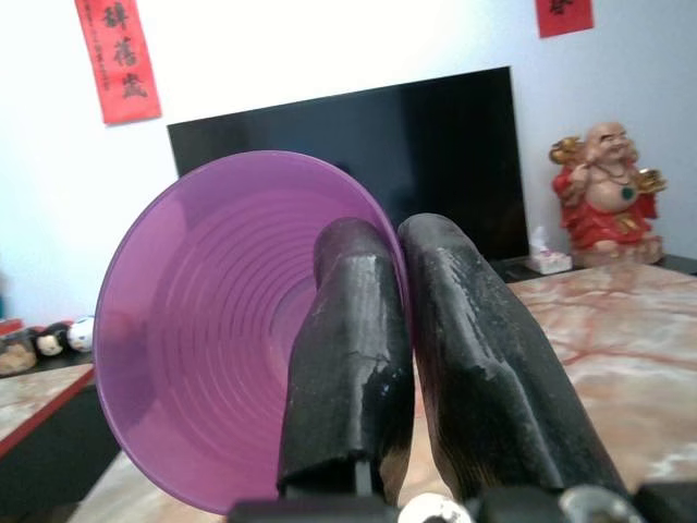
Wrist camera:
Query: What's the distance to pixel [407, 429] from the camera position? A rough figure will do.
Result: From the lens, pixel [407, 429] is about 0.07 meters away.
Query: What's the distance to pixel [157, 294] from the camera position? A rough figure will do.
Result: From the lens, pixel [157, 294] is about 0.12 meters away.
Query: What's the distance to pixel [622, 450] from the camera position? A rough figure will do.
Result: From the lens, pixel [622, 450] is about 0.37 meters away.
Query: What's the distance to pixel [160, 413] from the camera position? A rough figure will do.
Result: From the lens, pixel [160, 413] is about 0.11 meters away.
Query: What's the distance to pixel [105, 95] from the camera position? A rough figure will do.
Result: From the lens, pixel [105, 95] is about 1.50 meters away.
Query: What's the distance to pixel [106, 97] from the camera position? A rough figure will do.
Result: From the lens, pixel [106, 97] is about 1.50 meters away.
